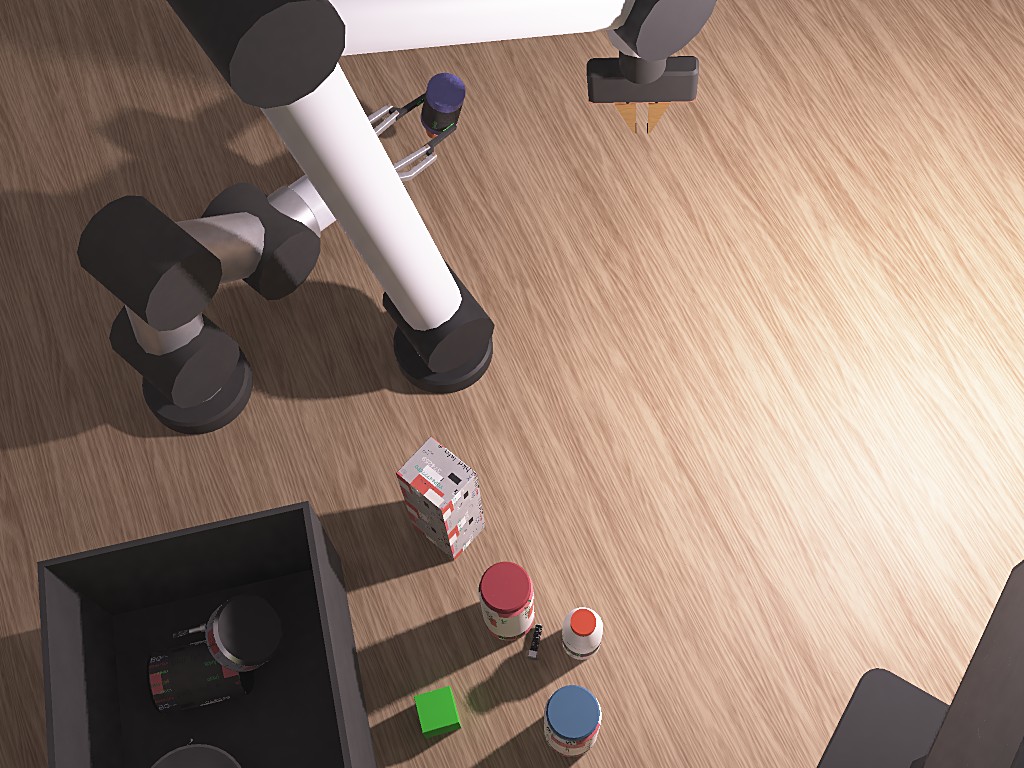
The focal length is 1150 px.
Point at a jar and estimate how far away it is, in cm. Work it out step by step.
Pixel: (507, 600)
Opposite edges: (480, 601), (533, 601)
Span in the image = 533 - 480 = 53 px
Real span ≈ 6.1 cm
Distance from the camera = focal length × real span / span in the image = 1150 × 6.1 / 53 = 132.4 cm
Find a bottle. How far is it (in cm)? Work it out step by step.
Pixel: (442, 103)
Opposite edges: (434, 137), (450, 74)
Span in the image = √((450 - 434)² + (137 - 74)²) = 65 px
Real span ≈ 9.6 cm
Distance from the camera = focal length × real span / span in the image = 1150 × 9.6 / 65 = 169.8 cm
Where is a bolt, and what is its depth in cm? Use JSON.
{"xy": [535, 643], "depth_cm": 141.0}
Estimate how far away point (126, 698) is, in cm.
140.5
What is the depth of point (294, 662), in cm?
141.8
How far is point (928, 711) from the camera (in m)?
1.364
